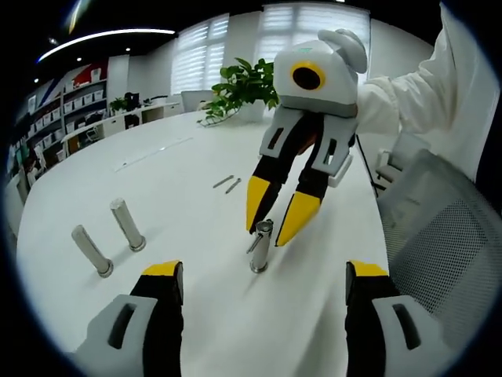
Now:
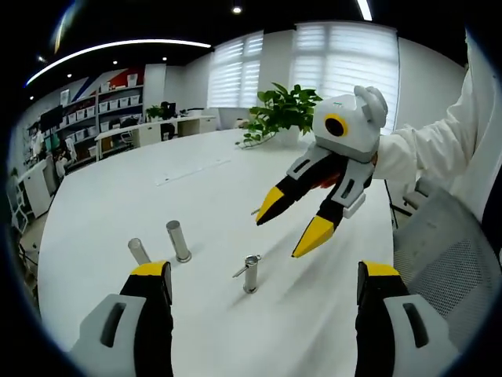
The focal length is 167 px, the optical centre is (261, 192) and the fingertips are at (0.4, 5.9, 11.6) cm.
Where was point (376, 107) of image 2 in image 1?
[354, 48]
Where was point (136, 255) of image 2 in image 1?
[80, 244]
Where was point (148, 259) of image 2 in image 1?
[95, 248]
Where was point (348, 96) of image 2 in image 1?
[317, 41]
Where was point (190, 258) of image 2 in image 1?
[145, 245]
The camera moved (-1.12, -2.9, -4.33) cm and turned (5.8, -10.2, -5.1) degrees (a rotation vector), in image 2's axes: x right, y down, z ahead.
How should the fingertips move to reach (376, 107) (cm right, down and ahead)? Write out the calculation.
Same point in image 1: (354, 48)
Lens distortion: too large to triangulate
Depth ≈ 12.1 cm
Right of the camera ≈ 11.6 cm
Down from the camera ≈ -8.5 cm
Offset = (right, down, depth) − fingertips = (11.6, -8.5, 12.1) − (0.4, 5.9, 11.6) = (11.2, -14.4, 0.5) cm
Would the fingertips close on that exact spot? no
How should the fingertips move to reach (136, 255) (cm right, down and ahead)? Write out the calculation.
Same point in image 1: (80, 244)
Lens distortion: too large to triangulate
Depth ≈ 14.9 cm
Right of the camera ≈ -15.2 cm
Down from the camera ≈ 7.7 cm
Offset = (right, down, depth) − fingertips = (-15.2, 7.7, 14.9) − (0.4, 5.9, 11.6) = (-15.6, 1.8, 3.3) cm
Would the fingertips close on that exact spot? no
